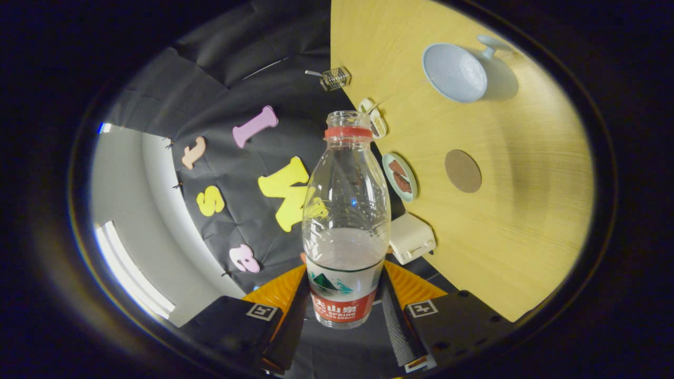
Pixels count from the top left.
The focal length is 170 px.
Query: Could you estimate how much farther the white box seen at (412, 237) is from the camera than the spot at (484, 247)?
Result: 20.3 cm
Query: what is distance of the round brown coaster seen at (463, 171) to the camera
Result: 30.3 cm
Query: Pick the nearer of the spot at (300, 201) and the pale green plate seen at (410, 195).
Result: the pale green plate seen at (410, 195)
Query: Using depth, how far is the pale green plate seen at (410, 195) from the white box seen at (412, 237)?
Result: 17.0 cm
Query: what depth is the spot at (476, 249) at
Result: 35.2 cm
